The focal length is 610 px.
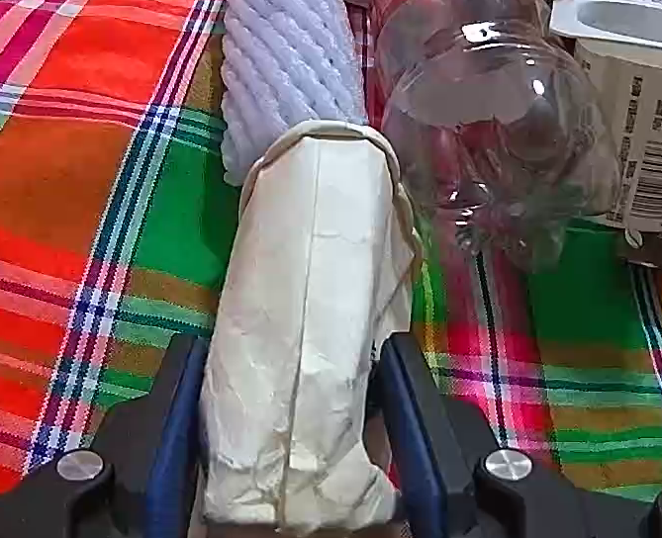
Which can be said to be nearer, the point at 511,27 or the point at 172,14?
the point at 511,27

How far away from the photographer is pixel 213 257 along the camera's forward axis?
150mm

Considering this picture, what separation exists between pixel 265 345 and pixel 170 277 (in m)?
0.057

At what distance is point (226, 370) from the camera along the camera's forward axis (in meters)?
0.094

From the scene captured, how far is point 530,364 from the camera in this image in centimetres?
15.2

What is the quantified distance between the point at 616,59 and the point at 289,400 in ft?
0.387

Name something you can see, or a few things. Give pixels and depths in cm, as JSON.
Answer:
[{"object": "crushed paper cup", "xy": [309, 318], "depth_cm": 9.9}]

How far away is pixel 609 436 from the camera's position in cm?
14.3

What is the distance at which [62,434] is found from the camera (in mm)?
116

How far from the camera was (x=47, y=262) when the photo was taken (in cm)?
13.6

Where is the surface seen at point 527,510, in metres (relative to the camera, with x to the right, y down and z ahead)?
(0.025, 0.031, 0.070)

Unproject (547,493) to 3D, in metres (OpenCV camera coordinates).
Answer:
(0.028, 0.030, 0.072)

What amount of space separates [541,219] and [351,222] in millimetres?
59

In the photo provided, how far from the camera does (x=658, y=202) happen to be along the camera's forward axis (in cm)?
15.8

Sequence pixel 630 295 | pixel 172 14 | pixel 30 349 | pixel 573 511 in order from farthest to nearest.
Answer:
1. pixel 172 14
2. pixel 630 295
3. pixel 30 349
4. pixel 573 511

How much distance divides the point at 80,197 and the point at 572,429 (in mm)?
140

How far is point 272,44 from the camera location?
6.19 inches

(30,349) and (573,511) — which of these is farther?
(30,349)
